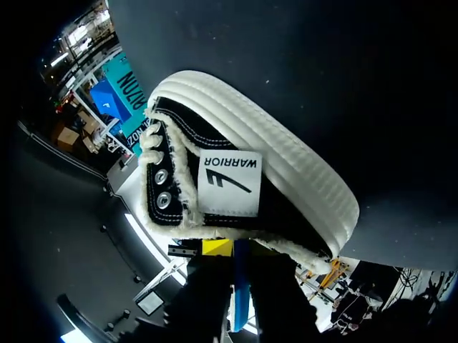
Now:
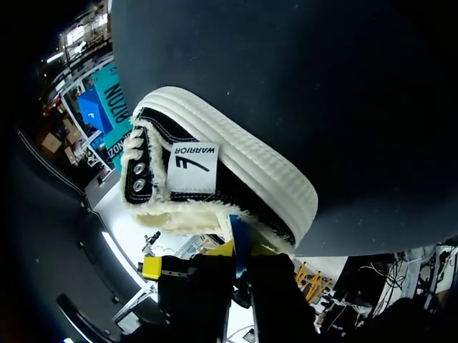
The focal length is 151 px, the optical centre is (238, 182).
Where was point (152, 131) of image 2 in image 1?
[172, 128]
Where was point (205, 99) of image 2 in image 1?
[237, 87]
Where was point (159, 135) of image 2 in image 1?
[181, 133]
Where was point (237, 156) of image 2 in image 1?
[283, 168]
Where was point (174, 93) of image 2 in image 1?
[195, 80]
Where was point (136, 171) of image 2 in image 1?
[158, 181]
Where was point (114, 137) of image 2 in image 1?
[133, 124]
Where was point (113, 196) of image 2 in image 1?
[135, 179]
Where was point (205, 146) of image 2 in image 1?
[244, 158]
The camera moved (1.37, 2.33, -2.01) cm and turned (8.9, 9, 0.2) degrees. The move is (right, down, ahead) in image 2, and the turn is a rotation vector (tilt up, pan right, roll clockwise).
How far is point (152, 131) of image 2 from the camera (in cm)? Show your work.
Match in image 1: (172, 128)
Lens distortion: too large to triangulate
Depth ≈ 12.1 cm
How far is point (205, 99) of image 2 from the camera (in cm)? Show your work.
Match in image 1: (237, 87)
Lens distortion: too large to triangulate
Depth ≈ 12.2 cm
